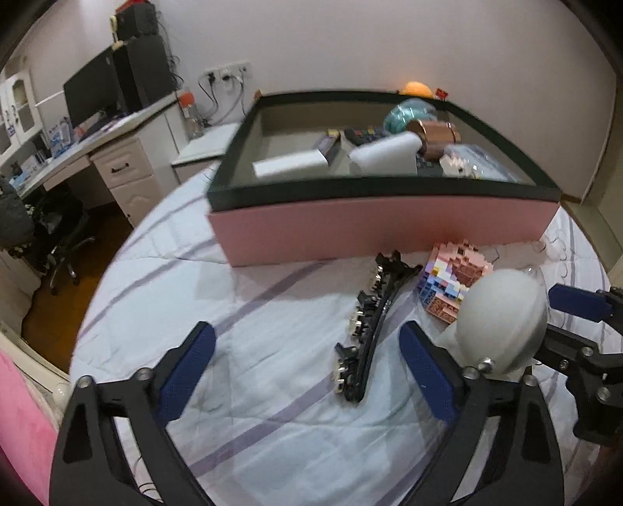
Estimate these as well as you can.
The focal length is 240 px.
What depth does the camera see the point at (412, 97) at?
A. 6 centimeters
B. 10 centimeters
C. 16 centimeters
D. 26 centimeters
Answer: D
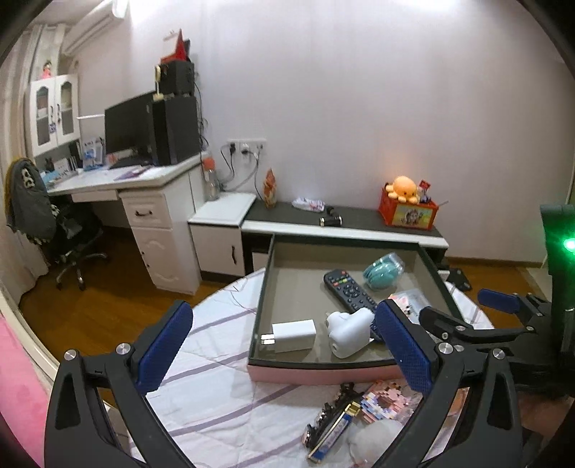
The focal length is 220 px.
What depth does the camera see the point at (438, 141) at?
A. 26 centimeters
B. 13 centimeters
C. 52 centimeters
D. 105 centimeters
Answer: D
